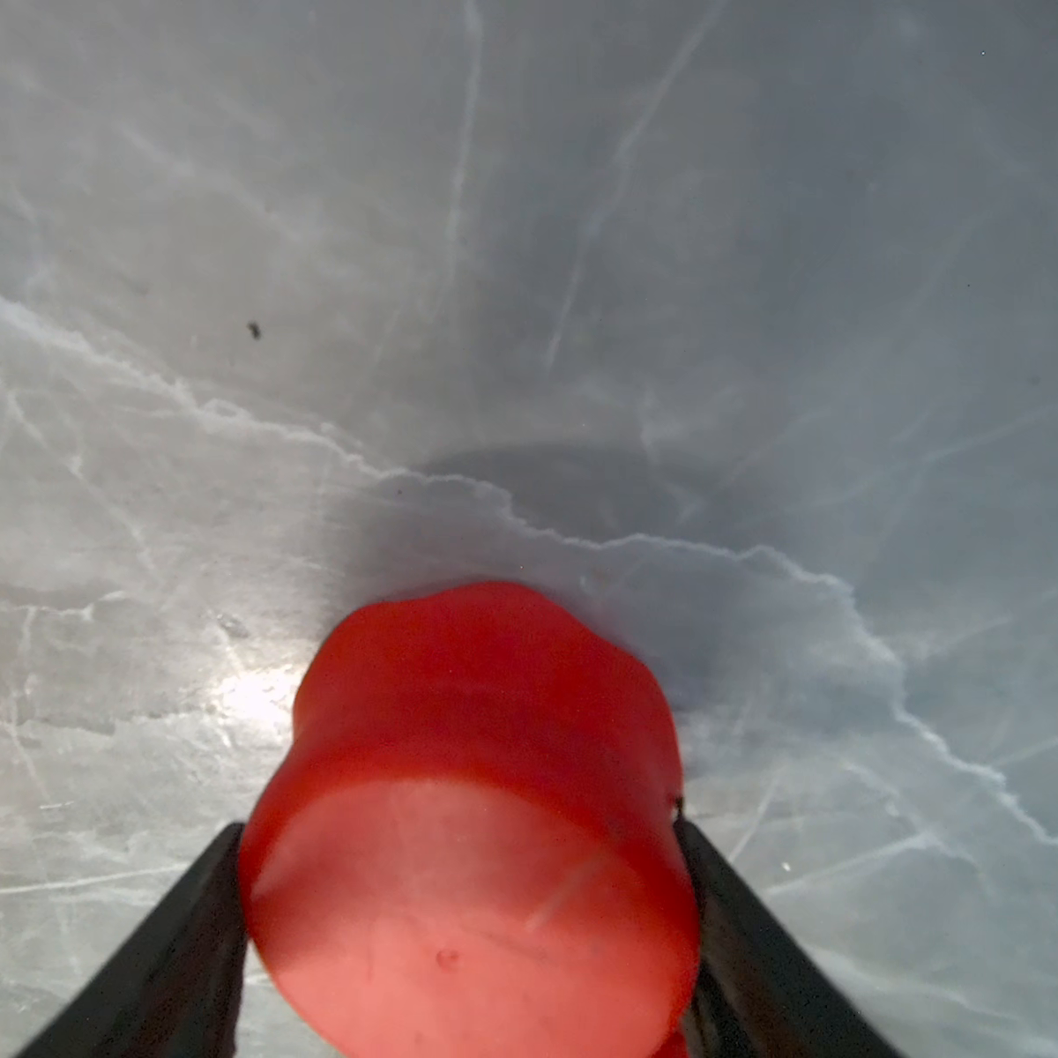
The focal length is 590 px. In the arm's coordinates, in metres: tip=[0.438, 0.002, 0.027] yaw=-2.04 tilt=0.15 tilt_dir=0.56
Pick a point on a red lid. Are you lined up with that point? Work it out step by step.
Red lid: at (483, 823)
Going straight down, the gripper lands at: (463, 854)
Offset right in the image: about 0.004 m
Offset up in the image: about 0.022 m
Image right, in the arm's axes = (cos(yaw), sin(yaw)) = (cos(-2.04), sin(-2.04)) = (-0.452, -0.892)
Image up, in the arm's axes = (-sin(yaw), cos(yaw)) = (0.892, -0.452)
Move = offset right * image right + offset up * image up = 0.004 * (-0.452, -0.892) + 0.022 * (0.892, -0.452) = (0.018, -0.014) m
Goal = tip + move = (0.438, 0.002) + (0.018, -0.014) = (0.456, -0.012) m
Length of the move = sqrt(0.018^2 + (-0.014)^2) = 0.023 m
Lined up (within 0.02 m)? 0.023 >= 0.02, so no
